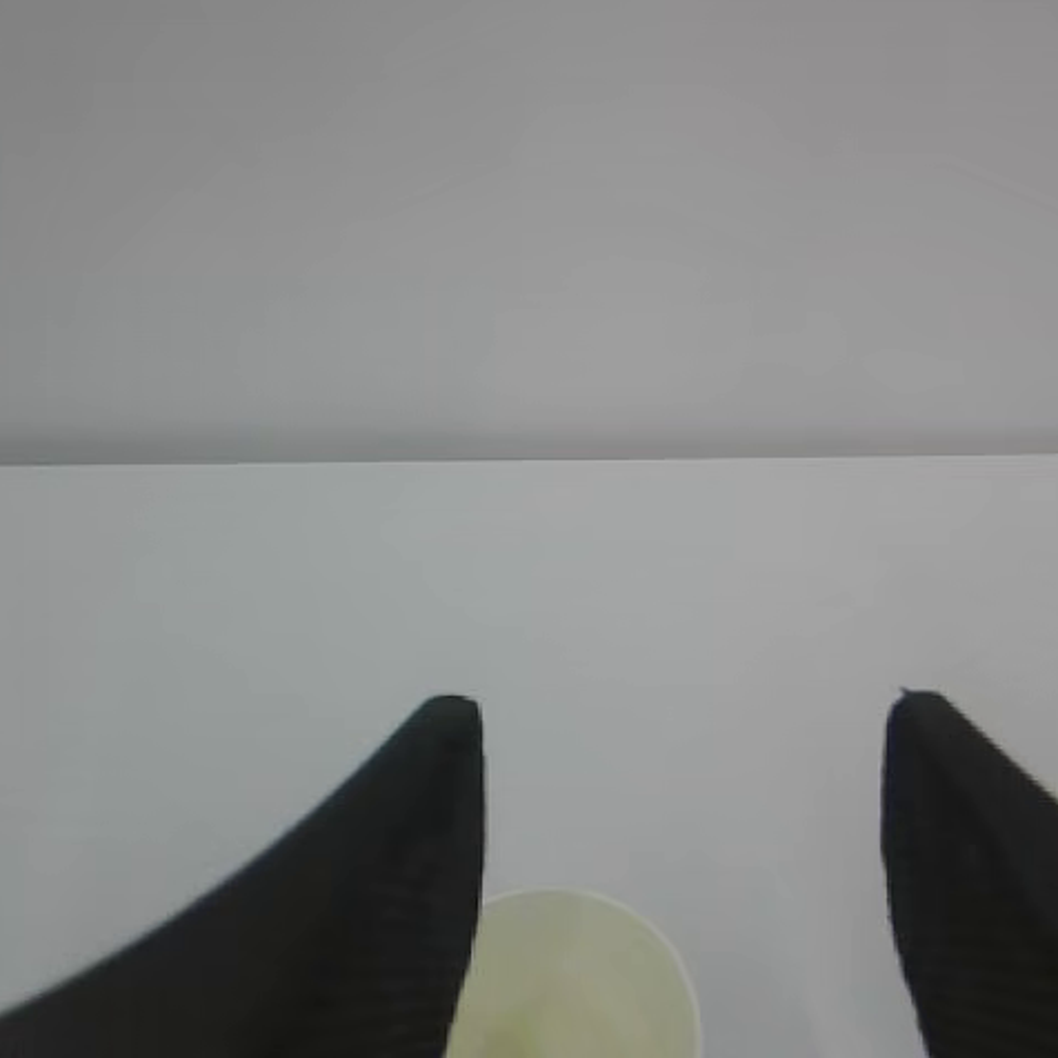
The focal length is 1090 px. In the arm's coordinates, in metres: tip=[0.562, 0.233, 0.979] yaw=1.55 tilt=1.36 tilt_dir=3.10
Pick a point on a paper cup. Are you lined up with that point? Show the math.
Paper cup: at (565, 979)
Where the gripper would land if lowered vertically: below the image
Error right in the image ≈ -0.005 m
Error up in the image ≈ 0.079 m
Image right, in the arm's axes = (cos(yaw), sin(yaw)) = (cos(1.55), sin(1.55)) = (0.021, 1.000)
Image up, in the arm's axes = (-sin(yaw), cos(yaw)) = (-1.000, 0.021)
Move = error right · image right + error up · image up = -0.005 · (0.021, 1.000) + 0.079 · (-1.000, 0.021) = (-0.079, -0.003) m
Target = tip + move = (0.562, 0.233) + (-0.079, -0.003) = (0.483, 0.230) m
Length of the move = √((-0.079)² + (-0.003)²) = 0.079 m
Lined up (within 0.02 m)? 0.079 ≥ 0.02, so no
